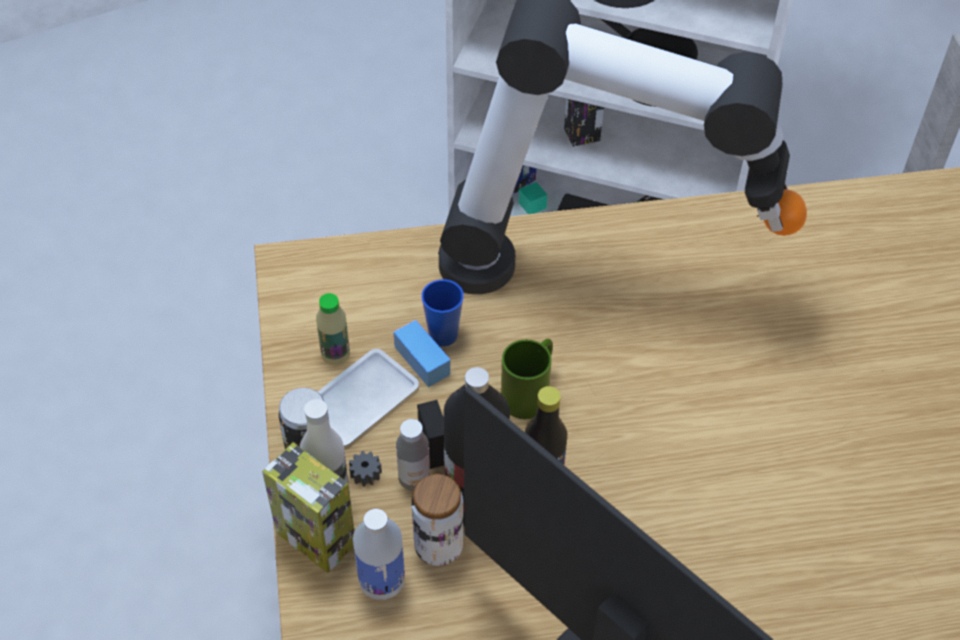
Which one's nearer, the tray at (x=367, y=395) or the surface at (x=732, y=610)?
[1] the tray at (x=367, y=395) [2] the surface at (x=732, y=610)
Answer:
2
Work out whether the surface at (x=247, y=406) or the bottle at (x=332, y=330) is the more distant one.
[1] the surface at (x=247, y=406) [2] the bottle at (x=332, y=330)
Answer:
1
What's the depth to the cup at (x=442, y=310)?
[1] 2.1 m [2] 0.5 m [3] 0.3 m [4] 1.1 m
Answer:
1
how far away is the surface at (x=395, y=382) from the camera in this shot
[1] 5.0 m [2] 2.1 m [3] 7.8 m [4] 3.2 m
Answer:
2
